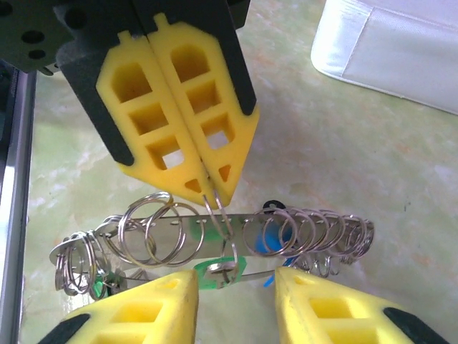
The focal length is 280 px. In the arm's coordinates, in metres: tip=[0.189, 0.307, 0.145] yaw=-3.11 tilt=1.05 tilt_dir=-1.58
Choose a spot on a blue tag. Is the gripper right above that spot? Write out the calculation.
Blue tag: pixel (267, 236)
Going straight down, the gripper lands at: (225, 329)
Error right in the picture ≈ 0.015 m
Error up in the picture ≈ 0.023 m
Picture right, in the arm's axes = (cos(yaw), sin(yaw)) = (cos(-3.11), sin(-3.11)) = (-1.000, -0.032)
Picture up, in the arm's axes = (-sin(yaw), cos(yaw)) = (0.032, -1.000)
Move = error right * picture right + error up * picture up = 0.015 * (-1.000, -0.032) + 0.023 * (0.032, -1.000) = (-0.014, -0.023) m
Target = tip + move = (0.189, 0.307) + (-0.014, -0.023) = (0.175, 0.284) m
Length of the move = sqrt((-0.014)^2 + (-0.023)^2) = 0.027 m
Lined up (within 0.02 m)? 0.027 >= 0.02, so no
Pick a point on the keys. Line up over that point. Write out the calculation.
Keys: pixel (179, 231)
Going straight down, the gripper lands at: (225, 329)
Error right in the picture ≈ -0.022 m
Error up in the picture ≈ 0.021 m
Picture right, in the arm's axes = (cos(yaw), sin(yaw)) = (cos(-3.11), sin(-3.11)) = (-1.000, -0.032)
Picture up, in the arm's axes = (-sin(yaw), cos(yaw)) = (0.032, -1.000)
Move = error right * picture right + error up * picture up = -0.022 * (-1.000, -0.032) + 0.021 * (0.032, -1.000) = (0.023, -0.020) m
Target = tip + move = (0.189, 0.307) + (0.023, -0.020) = (0.212, 0.287) m
Length of the move = sqrt(0.023^2 + (-0.020)^2) = 0.030 m
Lined up before the move (within 0.02 m)? 0.030 >= 0.02, so no
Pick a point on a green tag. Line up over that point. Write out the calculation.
Green tag: pixel (212, 275)
Going straight down, the gripper lands at: (225, 329)
Error right in the picture ≈ -0.009 m
Error up in the picture ≈ 0.008 m
Picture right, in the arm's axes = (cos(yaw), sin(yaw)) = (cos(-3.11), sin(-3.11)) = (-1.000, -0.032)
Picture up, in the arm's axes = (-sin(yaw), cos(yaw)) = (0.032, -1.000)
Move = error right * picture right + error up * picture up = -0.009 * (-1.000, -0.032) + 0.008 * (0.032, -1.000) = (0.009, -0.008) m
Target = tip + move = (0.189, 0.307) + (0.009, -0.008) = (0.198, 0.299) m
Length of the move = sqrt(0.009^2 + (-0.008)^2) = 0.012 m
Lined up before the move (within 0.02 m)? 0.012 < 0.02, so yes
